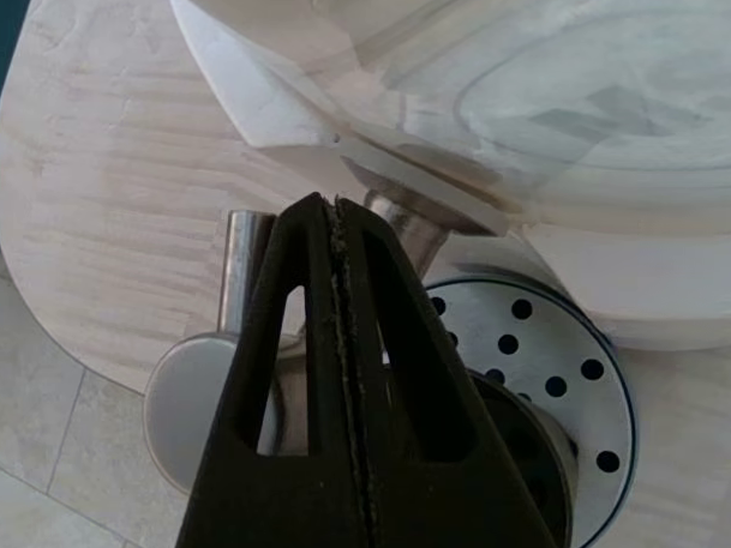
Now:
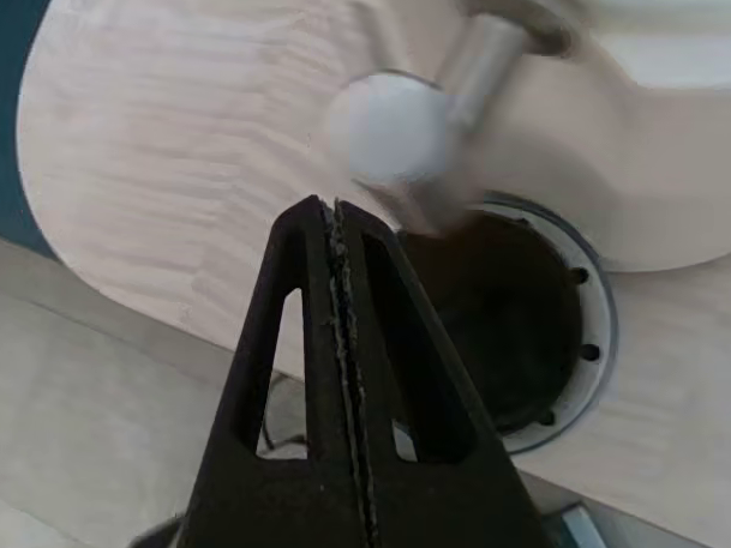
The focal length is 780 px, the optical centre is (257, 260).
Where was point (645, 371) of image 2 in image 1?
[678, 460]
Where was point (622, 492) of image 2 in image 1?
out of view
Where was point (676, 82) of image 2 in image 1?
[639, 318]
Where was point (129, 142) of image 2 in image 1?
[104, 198]
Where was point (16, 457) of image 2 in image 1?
[65, 459]
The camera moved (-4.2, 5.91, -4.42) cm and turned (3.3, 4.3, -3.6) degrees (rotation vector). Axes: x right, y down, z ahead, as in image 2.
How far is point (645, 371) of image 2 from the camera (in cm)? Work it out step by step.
Match in image 1: (678, 460)
Lens distortion: small
Corrected for the turn = (678, 460) rotated by (-3.3, -4.3, 3.6) degrees = (597, 524)
Disparity in y = 524 - 371 = 153 px
Pixels from centre = 524 - 260 = 264 px
Depth = (focal length * move down - pixels from centre * move ahead) / disparity = (780 * 5.91 - 264 * (-4.42)) / 153 = (4609.8 - (-1166.88)) / 153 = 5776.68 / 153 = 37.8 cm
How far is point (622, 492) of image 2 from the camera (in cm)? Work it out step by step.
Match in image 1: out of view, so can't triangulate
Estimated depth ~ 36.6 cm
